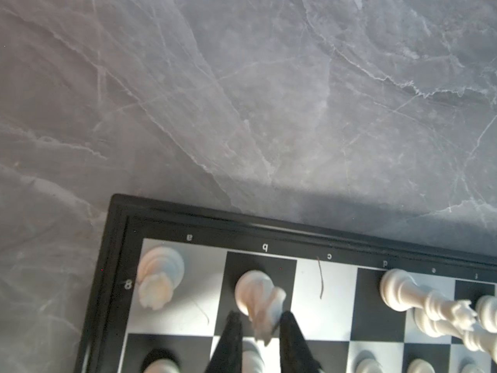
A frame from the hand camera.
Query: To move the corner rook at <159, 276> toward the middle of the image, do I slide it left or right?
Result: Right.
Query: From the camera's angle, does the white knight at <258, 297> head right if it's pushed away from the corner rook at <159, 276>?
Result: Yes.
